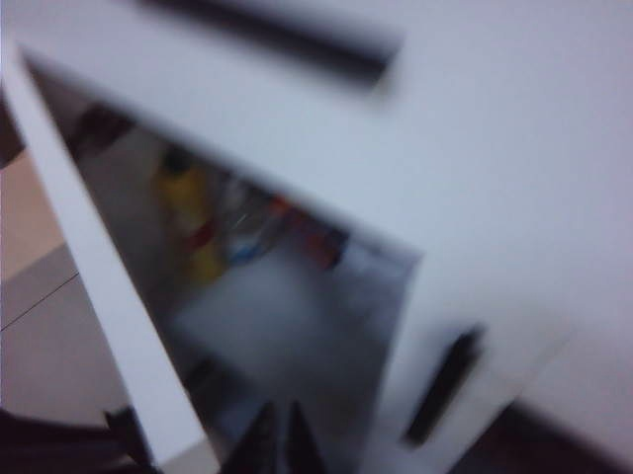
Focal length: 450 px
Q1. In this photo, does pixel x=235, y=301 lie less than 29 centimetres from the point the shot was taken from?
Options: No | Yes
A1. No

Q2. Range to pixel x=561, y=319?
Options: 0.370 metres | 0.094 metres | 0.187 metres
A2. 0.187 metres

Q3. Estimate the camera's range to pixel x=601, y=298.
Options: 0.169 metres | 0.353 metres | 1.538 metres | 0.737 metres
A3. 0.169 metres

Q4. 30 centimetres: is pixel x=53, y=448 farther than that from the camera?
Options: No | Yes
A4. No

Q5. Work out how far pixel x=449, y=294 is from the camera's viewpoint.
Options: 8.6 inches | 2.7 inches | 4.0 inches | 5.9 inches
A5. 8.6 inches

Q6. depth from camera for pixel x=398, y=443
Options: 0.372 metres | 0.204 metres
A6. 0.372 metres

